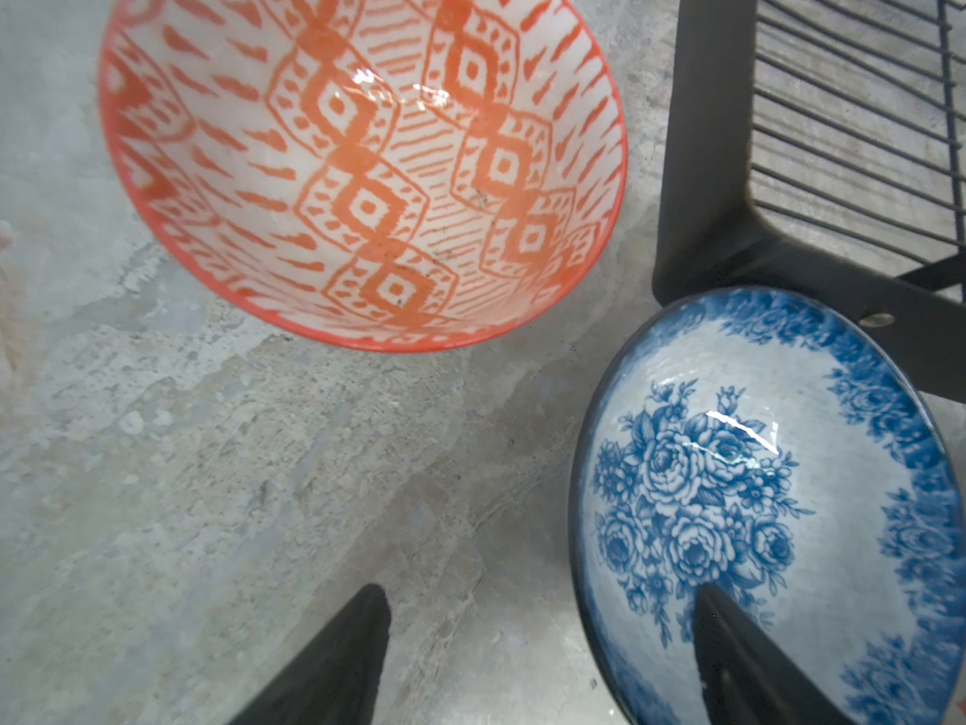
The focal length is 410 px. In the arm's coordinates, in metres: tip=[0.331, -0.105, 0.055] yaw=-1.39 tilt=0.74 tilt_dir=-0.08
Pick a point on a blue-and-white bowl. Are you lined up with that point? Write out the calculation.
Blue-and-white bowl: at (762, 474)
Where the gripper would land if it went straight down: (506, 568)
Gap right in the image ≈ 0.088 m
Gap up in the image ≈ 0.029 m
Image right, in the arm's axes = (cos(yaw), sin(yaw)) = (cos(-1.39), sin(-1.39)) = (0.180, -0.984)
Image up, in the arm's axes = (-sin(yaw), cos(yaw)) = (0.984, 0.180)
Move = gap right · image right + gap up · image up = 0.088 · (0.180, -0.984) + 0.029 · (0.984, 0.180) = (0.044, -0.081) m
Goal = tip + move = (0.331, -0.105) + (0.044, -0.081) = (0.375, -0.186) m
Distance to move = √(0.044² + (-0.081)²) = 0.092 m
Lined up (within 0.02 m)? 0.092 ≥ 0.02, so no
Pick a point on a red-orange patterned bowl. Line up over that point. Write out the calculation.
Red-orange patterned bowl: at (371, 159)
Where the gripper would land if it went straight down: (506, 568)
Gap right in the image ≈ -0.051 m
Gap up in the image ≈ 0.128 m
Image right, in the arm's axes = (cos(yaw), sin(yaw)) = (cos(-1.39), sin(-1.39)) = (0.180, -0.984)
Image up, in the arm's axes = (-sin(yaw), cos(yaw)) = (0.984, 0.180)
Move = gap right · image right + gap up · image up = -0.051 · (0.180, -0.984) + 0.128 · (0.984, 0.180) = (0.117, 0.073) m
Goal = tip + move = (0.331, -0.105) + (0.117, 0.073) = (0.448, -0.032) m
Distance to move = √(0.117² + 0.073²) = 0.138 m
Already lined up (within 0.02 m)? 0.138 ≥ 0.02, so no
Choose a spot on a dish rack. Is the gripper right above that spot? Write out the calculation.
Dish rack: at (898, 144)
Where the gripper would land if it went straight down: (506, 568)
Gap right in the image ≈ 0.217 m
Gap up in the image ≈ 0.196 m
Image right, in the arm's axes = (cos(yaw), sin(yaw)) = (cos(-1.39), sin(-1.39)) = (0.180, -0.984)
Image up, in the arm's axes = (-sin(yaw), cos(yaw)) = (0.984, 0.180)
Move = gap right · image right + gap up · image up = 0.217 · (0.180, -0.984) + 0.196 · (0.984, 0.180) = (0.232, -0.178) m
Goal = tip + move = (0.331, -0.105) + (0.232, -0.178) = (0.563, -0.283) m
Distance to move = √(0.232² + (-0.178)²) = 0.292 m
Lined up (within 0.02 m)? 0.292 ≥ 0.02, so no
